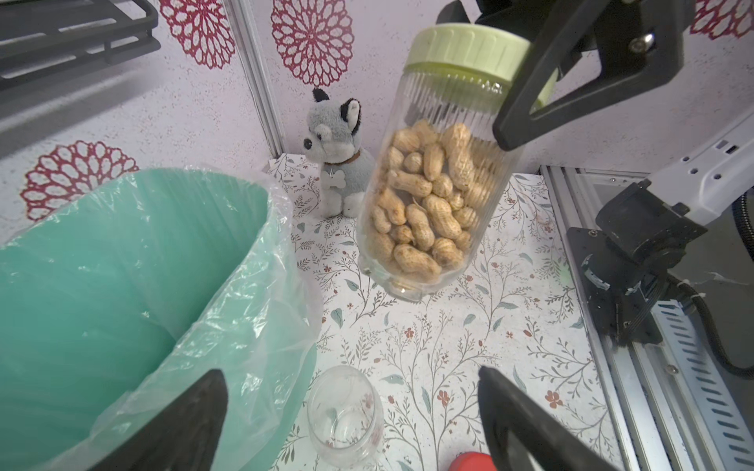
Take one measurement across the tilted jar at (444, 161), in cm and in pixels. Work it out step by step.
Physical size ≈ 7.4 cm
Opposite edges: (383, 143), (508, 181)
Size in pixels = sqrt((508 - 383)^2 + (181 - 143)^2) = 131 px
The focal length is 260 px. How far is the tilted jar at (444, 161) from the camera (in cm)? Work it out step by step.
Distance from the camera = focal length * physical size / size in pixels = 260 * 7.4 / 131 = 14.7 cm
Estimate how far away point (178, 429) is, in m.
0.07
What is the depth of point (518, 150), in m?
0.14
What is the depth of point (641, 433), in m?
0.30
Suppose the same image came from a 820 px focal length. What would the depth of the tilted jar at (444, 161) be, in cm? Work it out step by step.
Distance from the camera = focal length * physical size / size in pixels = 820 * 7.4 / 131 = 46.3 cm
